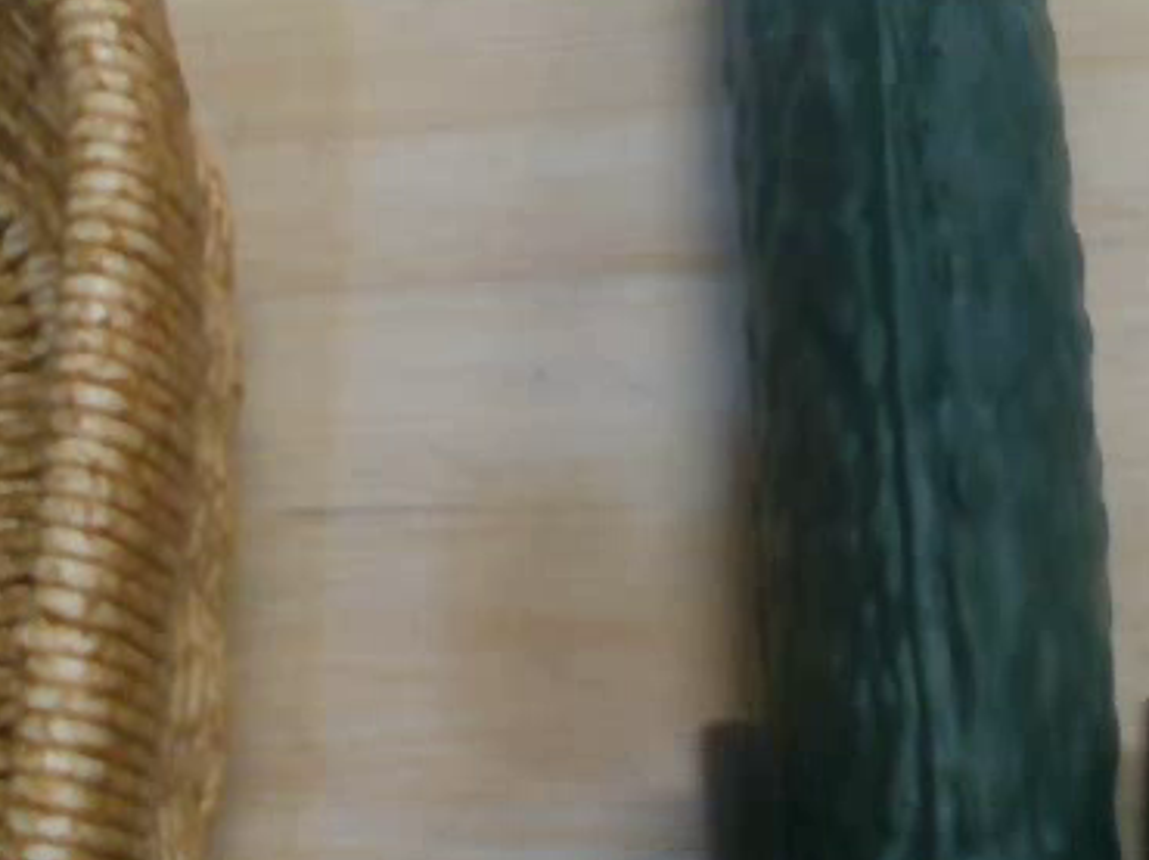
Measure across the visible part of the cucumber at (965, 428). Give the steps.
Physical span ≈ 3.6 cm
Opposite edges: (750, 442), (1094, 421)
Span in pixels = √((1094 - 750)² + (442 - 421)²) = 345 px
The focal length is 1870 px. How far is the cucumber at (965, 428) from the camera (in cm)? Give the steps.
Depth = focal length · physical span / span in pixels = 1870 · 3.6 / 345 = 19.5 cm
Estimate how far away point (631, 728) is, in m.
0.232
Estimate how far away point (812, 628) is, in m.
0.184
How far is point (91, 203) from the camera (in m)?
0.179
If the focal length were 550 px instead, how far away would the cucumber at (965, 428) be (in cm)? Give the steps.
Depth = focal length · physical span / span in pixels = 550 · 3.6 / 345 = 5.7 cm
